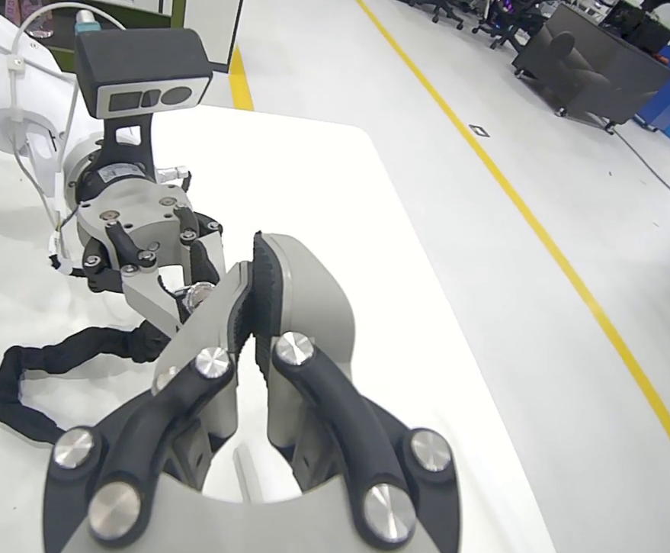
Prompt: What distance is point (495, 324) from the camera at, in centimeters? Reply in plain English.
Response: Point (495, 324) appears at a camera distance of 149.7 cm.

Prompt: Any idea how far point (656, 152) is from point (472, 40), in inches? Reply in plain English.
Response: Taking depth into account, point (656, 152) and point (472, 40) are 84.6 in apart.

